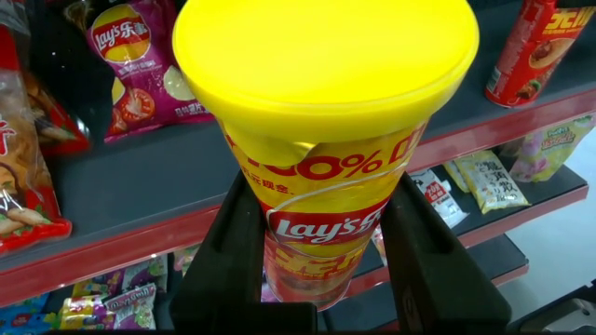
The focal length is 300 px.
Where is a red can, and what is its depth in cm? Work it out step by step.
Position in the image: (549, 26)
Endpoints: (512, 32), (557, 63)
Apparent size = √((557 - 512)² + (63 - 32)²) = 55 px
True size ≈ 6.8 cm
Distance from the camera = focal length × true size / apparent size = 300 × 6.8 / 55 = 37.1 cm
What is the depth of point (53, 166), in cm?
40.4
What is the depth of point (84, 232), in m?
0.322
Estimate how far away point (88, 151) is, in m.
0.420
